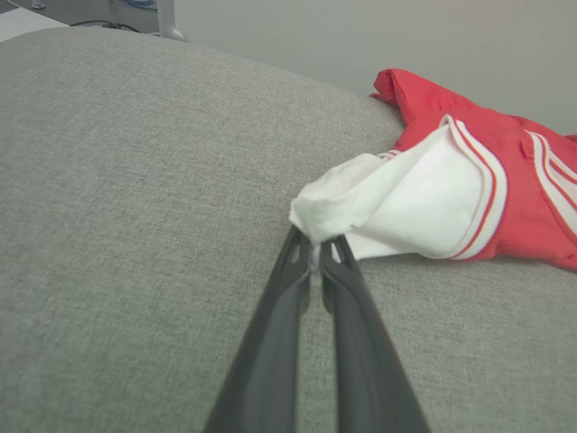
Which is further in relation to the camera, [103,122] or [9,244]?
[103,122]

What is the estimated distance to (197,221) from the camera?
0.147m

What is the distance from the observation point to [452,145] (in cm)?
13.7

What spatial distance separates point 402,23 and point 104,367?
505mm

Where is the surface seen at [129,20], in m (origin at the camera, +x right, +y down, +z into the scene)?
(-0.531, -0.654, 0.961)

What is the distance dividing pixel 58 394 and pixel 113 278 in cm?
4.3

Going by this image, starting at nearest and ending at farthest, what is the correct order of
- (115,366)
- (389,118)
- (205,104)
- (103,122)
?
(115,366) → (103,122) → (205,104) → (389,118)

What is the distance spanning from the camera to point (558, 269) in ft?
0.581

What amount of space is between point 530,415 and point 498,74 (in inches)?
19.23

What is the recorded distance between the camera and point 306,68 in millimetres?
490

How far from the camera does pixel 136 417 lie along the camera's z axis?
100 mm

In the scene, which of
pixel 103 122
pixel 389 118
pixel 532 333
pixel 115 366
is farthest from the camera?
pixel 389 118

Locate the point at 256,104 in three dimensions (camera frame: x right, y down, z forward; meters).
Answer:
(-0.024, -0.083, 0.217)

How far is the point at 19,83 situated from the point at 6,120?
0.138 feet

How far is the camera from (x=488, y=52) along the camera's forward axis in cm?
40.7

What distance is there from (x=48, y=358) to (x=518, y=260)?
0.239 metres

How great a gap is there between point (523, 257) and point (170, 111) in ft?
0.807

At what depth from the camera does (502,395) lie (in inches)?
4.94

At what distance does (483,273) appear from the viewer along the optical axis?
162 mm

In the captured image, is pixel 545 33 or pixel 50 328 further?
pixel 545 33

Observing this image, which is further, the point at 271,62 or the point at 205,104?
the point at 271,62

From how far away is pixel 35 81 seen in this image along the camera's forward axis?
0.193m

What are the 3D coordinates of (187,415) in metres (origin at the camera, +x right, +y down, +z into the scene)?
(-0.035, 0.069, 0.103)
